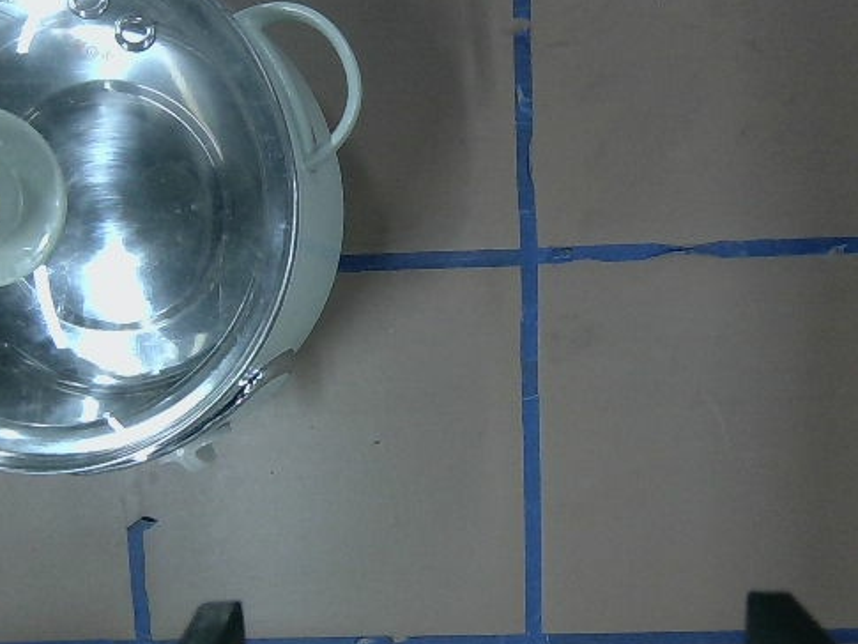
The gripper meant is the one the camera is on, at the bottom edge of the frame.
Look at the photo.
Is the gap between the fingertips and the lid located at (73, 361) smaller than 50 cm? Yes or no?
yes
